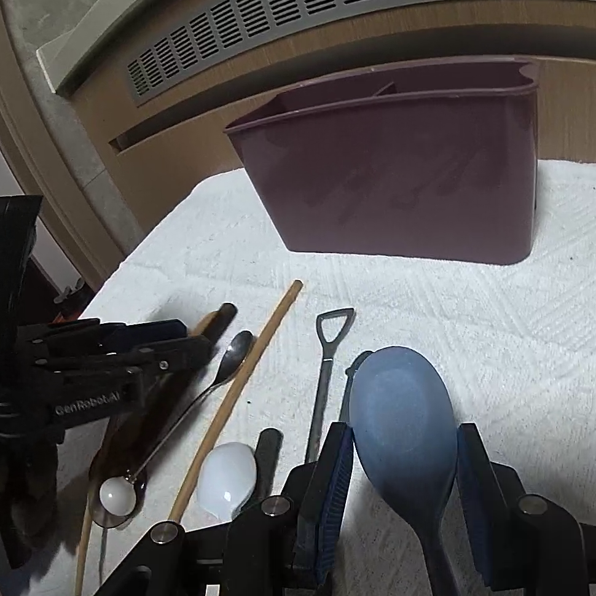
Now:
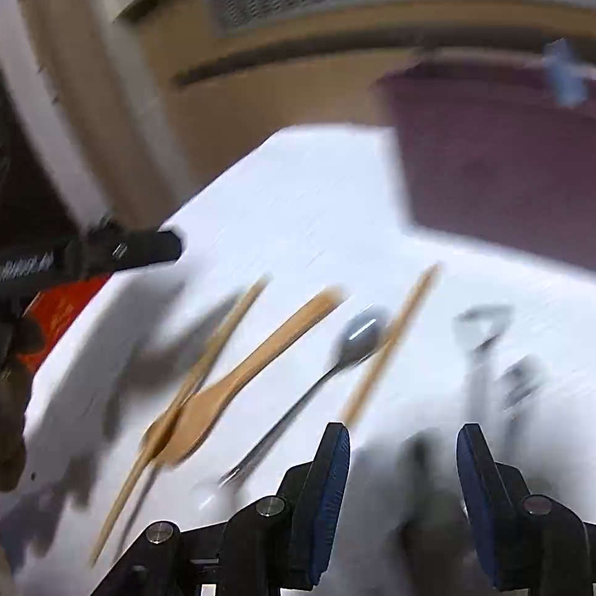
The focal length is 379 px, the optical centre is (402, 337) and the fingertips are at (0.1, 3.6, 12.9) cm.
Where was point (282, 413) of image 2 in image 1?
[176, 428]
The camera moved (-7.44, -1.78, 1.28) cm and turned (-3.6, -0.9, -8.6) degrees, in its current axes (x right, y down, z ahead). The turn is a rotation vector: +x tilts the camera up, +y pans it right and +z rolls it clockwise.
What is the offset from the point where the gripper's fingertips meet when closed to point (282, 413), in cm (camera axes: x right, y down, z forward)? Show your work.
In image 1: (176, 428)
Lens distortion: too large to triangulate
Estimated depth: about 17.8 cm
Right of the camera: about -6.0 cm
Down from the camera: about 3.7 cm
Offset = (right, down, depth) - fingertips = (-6.0, 3.7, 17.8) - (0.1, 3.6, 12.9) = (-6.1, 0.1, 4.9) cm
Is that point where the fingertips would close? no
